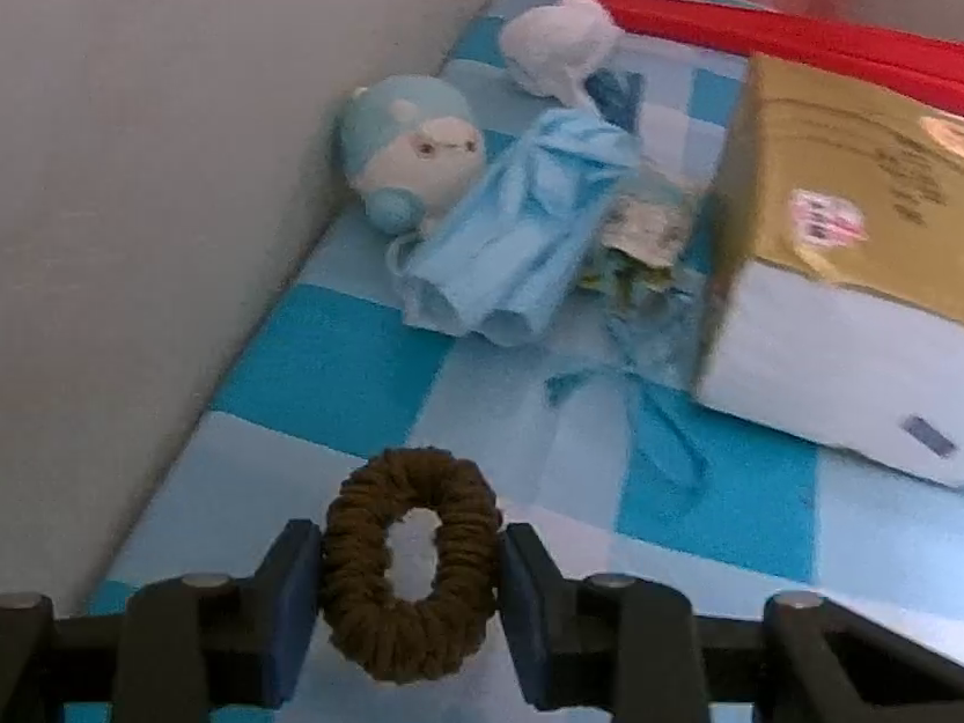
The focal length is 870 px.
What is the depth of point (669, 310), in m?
0.258
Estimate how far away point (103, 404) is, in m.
0.177
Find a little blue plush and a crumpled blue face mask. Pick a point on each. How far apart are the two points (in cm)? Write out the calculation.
Little blue plush: at (411, 152), depth ≈ 25.8 cm
Crumpled blue face mask: at (515, 233), depth ≈ 23.2 cm
Difference in the image plane ≈ 4.0 cm
Depth difference = 25.8 − 23.2 = 2.6 cm
Straight-line distance = √(difference in the image plane² + depth difference²) = √(4.0² + 2.6²) = 4.8 cm
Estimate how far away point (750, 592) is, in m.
0.194
